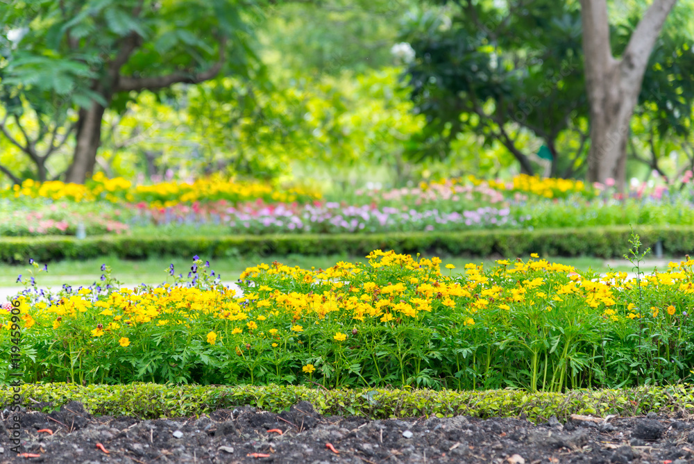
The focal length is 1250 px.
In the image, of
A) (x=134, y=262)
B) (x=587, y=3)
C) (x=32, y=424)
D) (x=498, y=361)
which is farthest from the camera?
(x=587, y=3)

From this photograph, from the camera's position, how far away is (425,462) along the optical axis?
4660 mm

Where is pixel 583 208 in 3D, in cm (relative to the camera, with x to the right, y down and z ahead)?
(370, -36, 1967)

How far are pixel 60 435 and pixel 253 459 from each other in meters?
0.89

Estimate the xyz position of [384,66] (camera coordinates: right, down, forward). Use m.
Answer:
(1.34, -5.88, 44.59)

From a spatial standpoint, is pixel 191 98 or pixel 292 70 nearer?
pixel 191 98

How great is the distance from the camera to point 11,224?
1850 centimetres

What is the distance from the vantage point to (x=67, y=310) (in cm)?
635

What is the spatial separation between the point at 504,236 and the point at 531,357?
1061 centimetres

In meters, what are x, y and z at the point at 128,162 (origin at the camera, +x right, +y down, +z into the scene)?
(-8.47, -2.67, 48.56)

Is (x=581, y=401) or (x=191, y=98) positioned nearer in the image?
(x=581, y=401)

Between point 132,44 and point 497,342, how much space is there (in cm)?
2197

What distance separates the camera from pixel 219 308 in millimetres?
6641

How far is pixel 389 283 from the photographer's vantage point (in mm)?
7383

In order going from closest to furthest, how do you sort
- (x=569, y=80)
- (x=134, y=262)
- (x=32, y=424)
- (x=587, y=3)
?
(x=32, y=424), (x=134, y=262), (x=587, y=3), (x=569, y=80)

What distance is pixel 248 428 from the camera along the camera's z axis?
5180 mm

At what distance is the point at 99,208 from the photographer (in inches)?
833

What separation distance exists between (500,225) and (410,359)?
12296 millimetres

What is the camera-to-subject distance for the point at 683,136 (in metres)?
29.4

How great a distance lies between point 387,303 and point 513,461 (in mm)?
1718

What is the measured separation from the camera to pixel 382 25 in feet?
140

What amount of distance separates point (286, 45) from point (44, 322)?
3844 cm

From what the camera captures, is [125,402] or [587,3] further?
[587,3]
